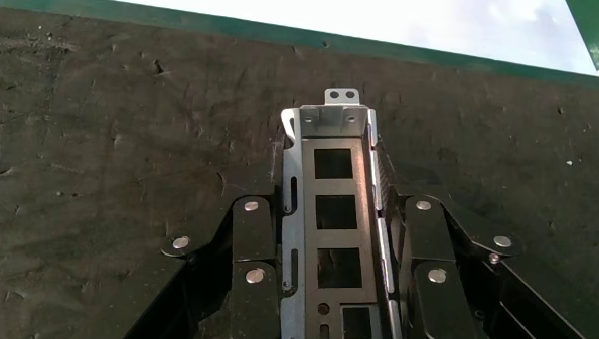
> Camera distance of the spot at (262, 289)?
It's 9.3 cm away.
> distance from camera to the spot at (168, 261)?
10.2 cm or so.
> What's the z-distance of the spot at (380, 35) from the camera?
I'd estimate 38.1 cm.
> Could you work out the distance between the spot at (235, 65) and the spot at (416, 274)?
It comes to 12.0 cm.
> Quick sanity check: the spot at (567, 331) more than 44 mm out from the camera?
yes
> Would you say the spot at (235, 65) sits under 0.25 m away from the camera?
yes
